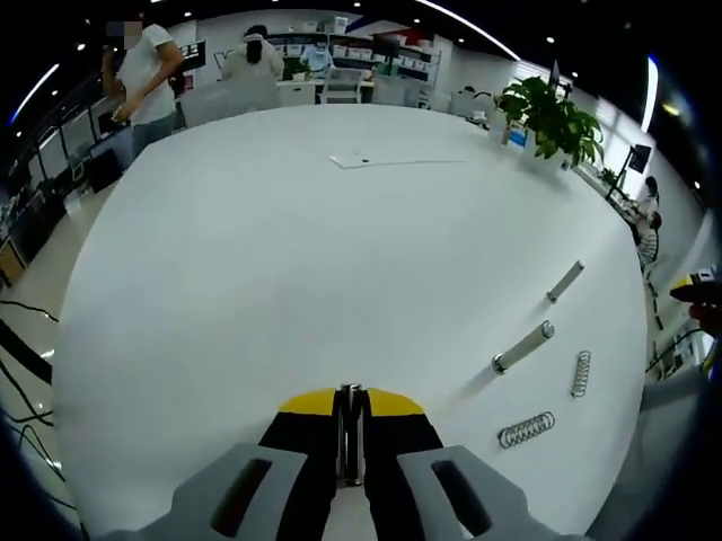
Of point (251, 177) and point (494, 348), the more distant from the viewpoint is point (251, 177).
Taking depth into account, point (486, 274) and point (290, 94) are 278.3cm apart.
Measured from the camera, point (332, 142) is 40.3cm away.
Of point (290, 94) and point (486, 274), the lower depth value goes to point (486, 274).
